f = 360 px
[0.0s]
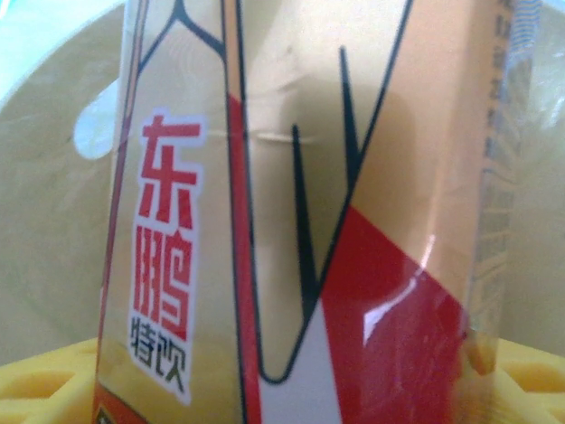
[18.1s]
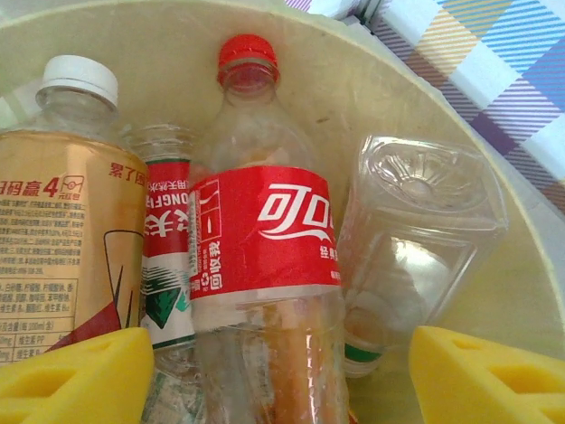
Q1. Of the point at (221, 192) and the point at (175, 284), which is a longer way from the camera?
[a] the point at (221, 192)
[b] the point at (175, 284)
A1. b

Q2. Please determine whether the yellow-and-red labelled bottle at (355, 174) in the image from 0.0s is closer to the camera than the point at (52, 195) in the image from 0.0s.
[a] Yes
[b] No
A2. a

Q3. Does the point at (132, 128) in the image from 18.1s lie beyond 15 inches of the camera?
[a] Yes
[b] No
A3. b

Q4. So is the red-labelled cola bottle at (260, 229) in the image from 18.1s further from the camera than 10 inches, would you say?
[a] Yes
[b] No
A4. b

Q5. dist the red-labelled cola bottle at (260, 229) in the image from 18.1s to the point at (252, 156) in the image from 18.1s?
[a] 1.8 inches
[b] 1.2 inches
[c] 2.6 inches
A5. b

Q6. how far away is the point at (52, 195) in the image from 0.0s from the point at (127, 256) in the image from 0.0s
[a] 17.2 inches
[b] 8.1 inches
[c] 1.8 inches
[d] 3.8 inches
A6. d

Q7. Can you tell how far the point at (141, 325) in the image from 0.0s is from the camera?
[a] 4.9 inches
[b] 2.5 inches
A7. b

